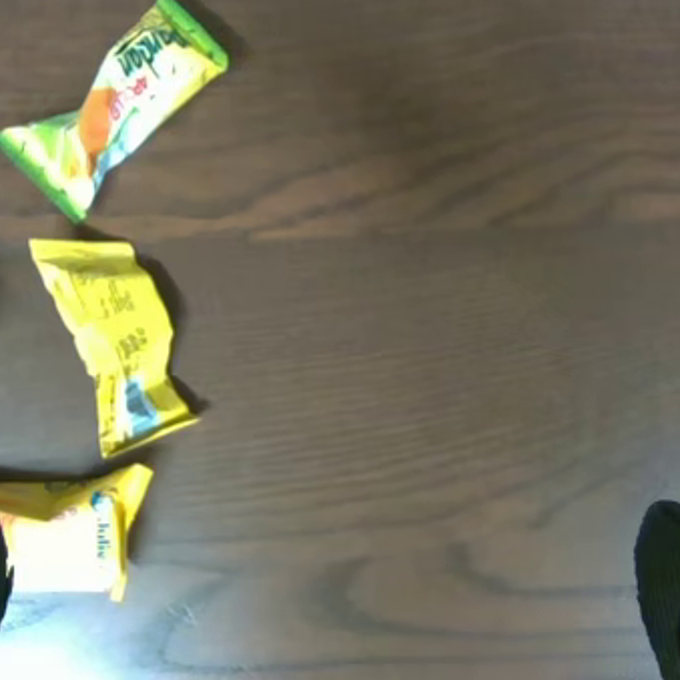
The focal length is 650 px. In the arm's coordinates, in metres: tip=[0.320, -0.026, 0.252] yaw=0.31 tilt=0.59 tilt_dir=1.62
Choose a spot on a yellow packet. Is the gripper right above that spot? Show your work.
Yellow packet: pixel (101, 285)
Going straight down, the gripper lands at: (226, 447)
Error right in the picture ≈ -0.064 m
Error up in the picture ≈ 0.079 m
Picture right, in the arm's axes = (cos(yaw), sin(yaw)) = (cos(0.31), sin(0.31)) = (0.952, 0.305)
Picture up, in the arm's axes = (-sin(yaw), cos(yaw)) = (-0.305, 0.952)
Move = error right · picture right + error up · picture up = -0.064 · (0.952, 0.305) + 0.079 · (-0.305, 0.952) = (-0.085, 0.056) m
Target = tip + move = (0.320, -0.026) + (-0.085, 0.056) = (0.235, 0.030) m
Distance to move = √((-0.085)² + 0.056²) = 0.102 m
Lined up (within 0.02 m)? 0.102 ≥ 0.02, so no
